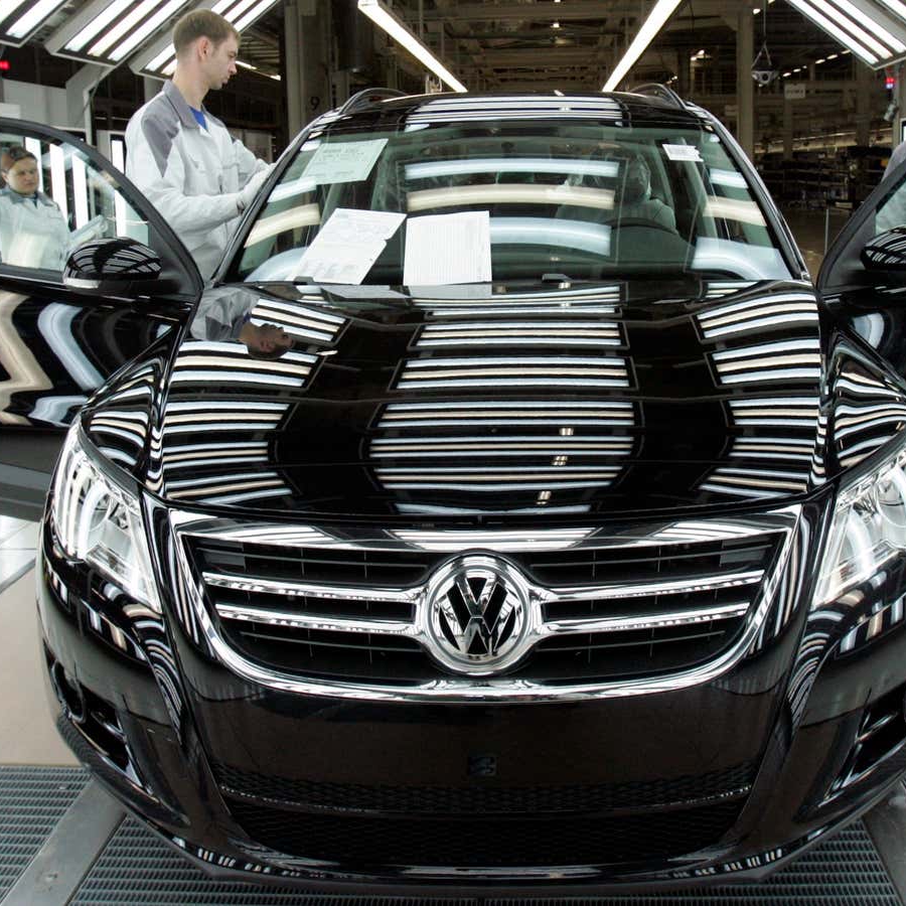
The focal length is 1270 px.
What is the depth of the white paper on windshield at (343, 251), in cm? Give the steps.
Endpoints: (295, 277), (404, 215)
Actual size ~ 25.9 cm
Size in the image = sqrt((404 - 295)**2 + (277 - 215)**2) = 125 px
Distance = focal length * actual size / size in the image = 1270 * 25.9 / 125 = 263.1 cm
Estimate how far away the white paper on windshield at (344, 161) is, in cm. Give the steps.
Endpoints: (301, 178), (388, 140)
Actual size ~ 21.2 cm
Size in the image = sqrt((388 - 301)**2 + (178 - 140)**2) = 95 px
Distance = focal length * actual size / size in the image = 1270 * 21.2 / 95 = 283.4 cm
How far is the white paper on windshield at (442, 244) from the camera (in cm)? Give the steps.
Endpoints: (403, 250), (491, 250)
Actual size ~ 17.7 cm
Size in the image = 491 - 403 = 88 px
Distance = focal length * actual size / size in the image = 1270 * 17.7 / 88 = 255.4 cm
